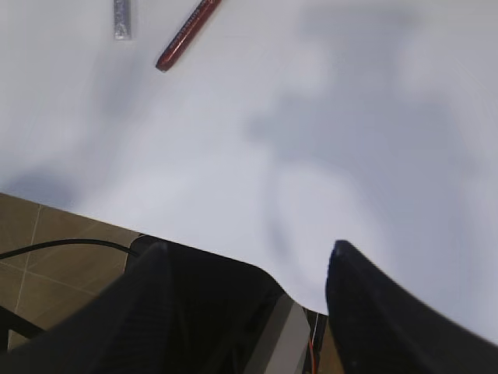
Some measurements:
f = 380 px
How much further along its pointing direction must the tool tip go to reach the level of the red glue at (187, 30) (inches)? 11.7 in
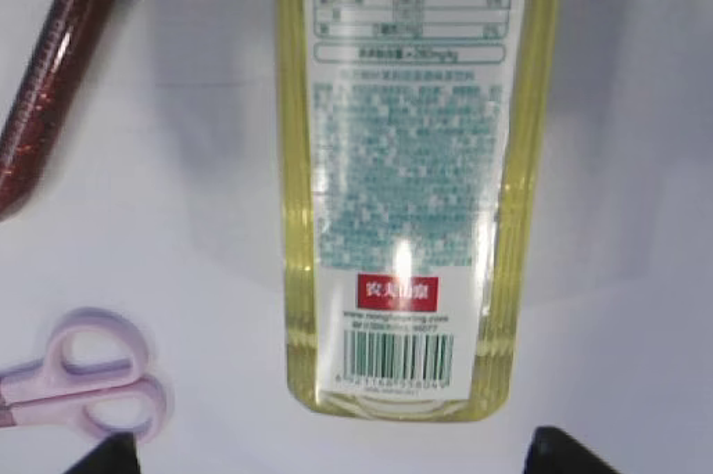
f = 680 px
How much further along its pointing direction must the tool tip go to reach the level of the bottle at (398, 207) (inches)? 1.6 in
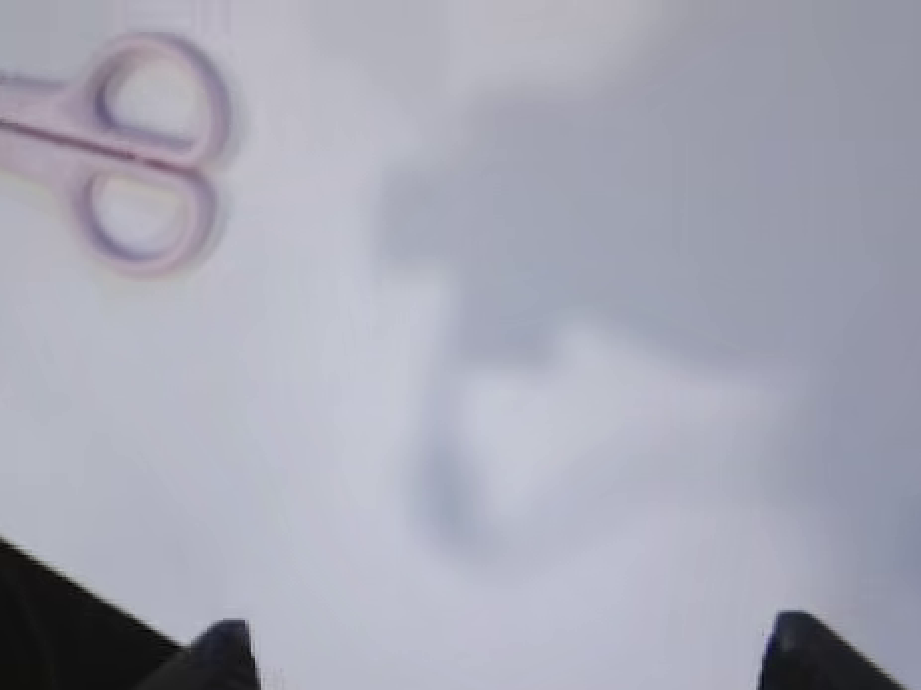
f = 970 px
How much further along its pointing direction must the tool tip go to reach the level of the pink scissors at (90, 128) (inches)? 5.6 in
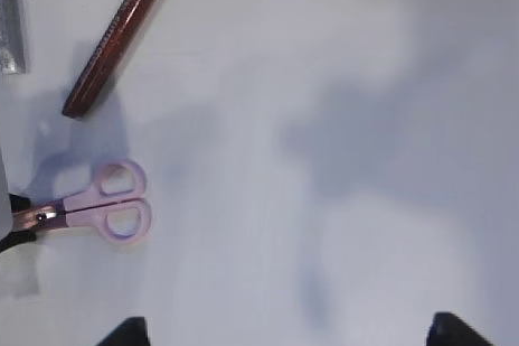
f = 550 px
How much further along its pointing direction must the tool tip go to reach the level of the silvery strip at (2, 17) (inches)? 11.0 in
